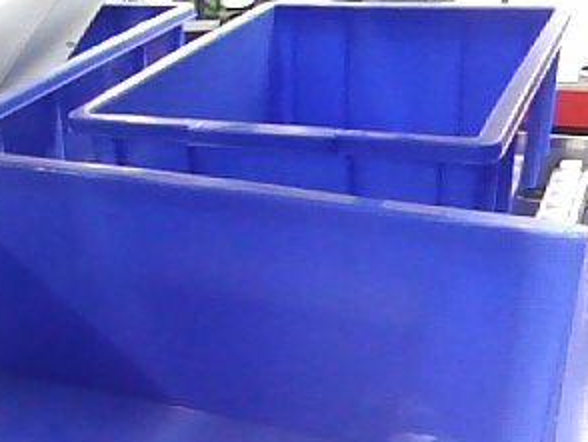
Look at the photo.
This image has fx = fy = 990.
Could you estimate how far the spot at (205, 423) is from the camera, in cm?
Approximately 65.0 centimetres.
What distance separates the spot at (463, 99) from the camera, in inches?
It's 42.2 inches away.
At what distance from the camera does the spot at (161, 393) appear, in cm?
Looks like 66.6 centimetres.
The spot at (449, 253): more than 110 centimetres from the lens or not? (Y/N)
N
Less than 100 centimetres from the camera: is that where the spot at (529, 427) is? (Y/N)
Y
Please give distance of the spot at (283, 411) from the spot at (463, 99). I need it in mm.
About 533 millimetres, straight-line.
